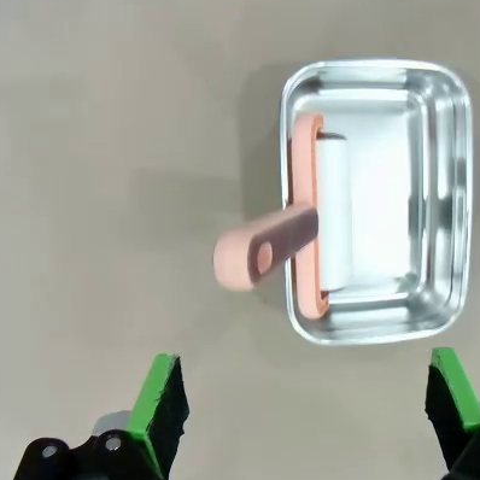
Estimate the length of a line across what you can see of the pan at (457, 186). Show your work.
Real size ≈ 18.7 cm
Edge pixels: (373, 60), (381, 341)
Apparent size = sqrt((381 - 373)^2 + (341 - 60)^2) = 281 px
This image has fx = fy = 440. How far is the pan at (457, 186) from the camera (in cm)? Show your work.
Depth = focal length * real size / apparent size = 440 * 18.7 / 281 = 29.3 cm
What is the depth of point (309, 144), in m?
0.260
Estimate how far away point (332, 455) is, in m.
0.375
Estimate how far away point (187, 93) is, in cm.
30.3
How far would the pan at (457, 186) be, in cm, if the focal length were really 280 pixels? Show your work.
Depth = focal length * real size / apparent size = 280 * 18.7 / 281 = 18.6 cm
